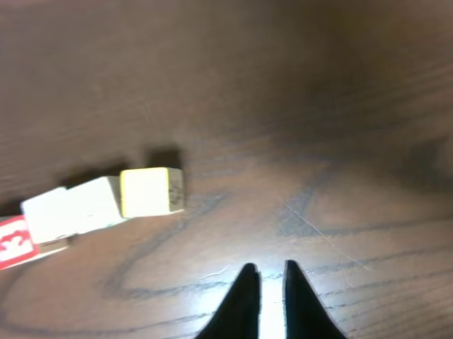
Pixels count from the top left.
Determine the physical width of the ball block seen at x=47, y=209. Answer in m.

0.03 m

